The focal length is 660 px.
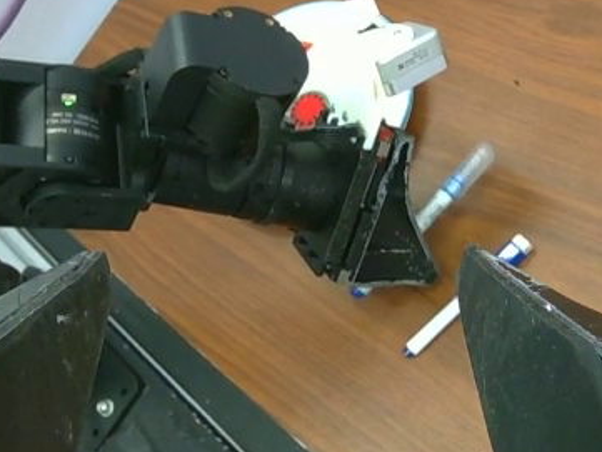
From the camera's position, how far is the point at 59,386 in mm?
118

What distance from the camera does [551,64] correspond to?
0.480 m

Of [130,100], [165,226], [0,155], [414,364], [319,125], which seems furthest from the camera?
[165,226]

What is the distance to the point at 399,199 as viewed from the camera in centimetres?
40.3

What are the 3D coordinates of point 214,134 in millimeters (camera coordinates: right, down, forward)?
(-43, -45, 319)

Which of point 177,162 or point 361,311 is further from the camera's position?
point 361,311

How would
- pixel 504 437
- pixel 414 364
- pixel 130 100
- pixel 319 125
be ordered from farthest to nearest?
pixel 414 364 > pixel 319 125 > pixel 130 100 > pixel 504 437

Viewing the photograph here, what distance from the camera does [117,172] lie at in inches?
12.99

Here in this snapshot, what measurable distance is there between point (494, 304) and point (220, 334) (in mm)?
426

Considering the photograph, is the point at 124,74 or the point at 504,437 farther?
the point at 124,74

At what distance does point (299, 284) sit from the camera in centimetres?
51.5

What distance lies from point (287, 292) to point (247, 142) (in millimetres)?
211

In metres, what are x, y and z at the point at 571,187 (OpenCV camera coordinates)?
(0.182, -0.026, 0.444)

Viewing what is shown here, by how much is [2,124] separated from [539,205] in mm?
339

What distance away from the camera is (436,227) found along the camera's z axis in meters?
0.478

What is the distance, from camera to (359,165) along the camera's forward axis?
1.214ft

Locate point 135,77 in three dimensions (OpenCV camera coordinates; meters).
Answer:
(-0.087, -0.078, 0.339)

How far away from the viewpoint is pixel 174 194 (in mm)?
351

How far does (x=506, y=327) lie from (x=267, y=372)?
1.312 feet

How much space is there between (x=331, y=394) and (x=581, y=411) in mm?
397

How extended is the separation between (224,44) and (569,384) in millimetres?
239

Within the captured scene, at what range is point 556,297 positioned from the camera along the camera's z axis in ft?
0.370

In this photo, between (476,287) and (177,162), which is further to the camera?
(177,162)
